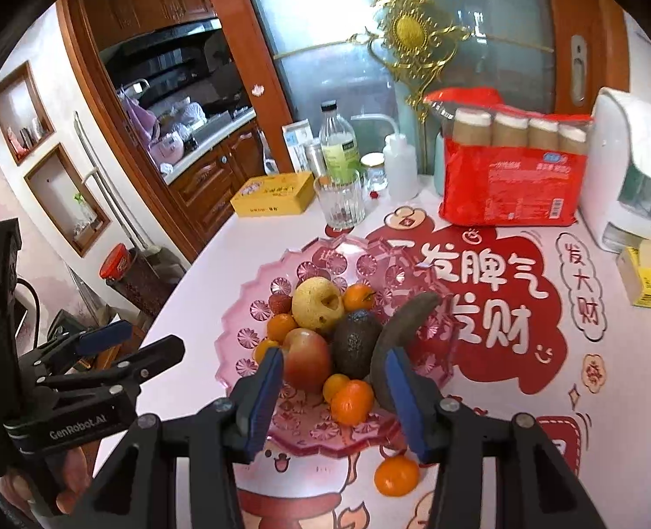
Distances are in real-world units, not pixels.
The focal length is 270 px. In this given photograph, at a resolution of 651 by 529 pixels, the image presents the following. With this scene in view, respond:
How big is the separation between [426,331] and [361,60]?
0.535 m

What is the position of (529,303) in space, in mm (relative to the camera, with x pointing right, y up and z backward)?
(285, -49, -289)

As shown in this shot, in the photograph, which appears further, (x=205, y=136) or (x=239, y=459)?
(x=205, y=136)

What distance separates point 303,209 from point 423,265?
324mm

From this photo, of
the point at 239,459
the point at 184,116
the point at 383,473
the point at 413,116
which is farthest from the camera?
the point at 184,116

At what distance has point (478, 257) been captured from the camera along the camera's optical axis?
365mm

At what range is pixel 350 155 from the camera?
0.500 m

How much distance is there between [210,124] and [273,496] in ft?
5.552

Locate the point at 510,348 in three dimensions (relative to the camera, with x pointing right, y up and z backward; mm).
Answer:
(230, -100, -260)

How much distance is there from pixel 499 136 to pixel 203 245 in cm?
135.2

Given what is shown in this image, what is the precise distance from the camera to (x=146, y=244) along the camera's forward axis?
1262mm

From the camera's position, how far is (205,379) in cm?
34.2

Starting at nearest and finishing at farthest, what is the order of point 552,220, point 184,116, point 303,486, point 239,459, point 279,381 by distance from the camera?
1. point 239,459
2. point 279,381
3. point 303,486
4. point 552,220
5. point 184,116

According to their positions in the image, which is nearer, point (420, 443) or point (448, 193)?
point (420, 443)

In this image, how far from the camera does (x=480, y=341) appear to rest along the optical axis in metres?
0.280

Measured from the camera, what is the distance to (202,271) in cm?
51.4

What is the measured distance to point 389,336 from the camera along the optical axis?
10.25 inches

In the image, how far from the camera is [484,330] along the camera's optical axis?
0.288 metres

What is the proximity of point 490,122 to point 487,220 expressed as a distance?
0.166 m

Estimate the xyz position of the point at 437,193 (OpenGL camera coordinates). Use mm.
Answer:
(224, 146, -491)

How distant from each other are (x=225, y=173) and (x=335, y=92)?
1.153m

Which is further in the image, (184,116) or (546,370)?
(184,116)

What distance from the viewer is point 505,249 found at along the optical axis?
1.185ft
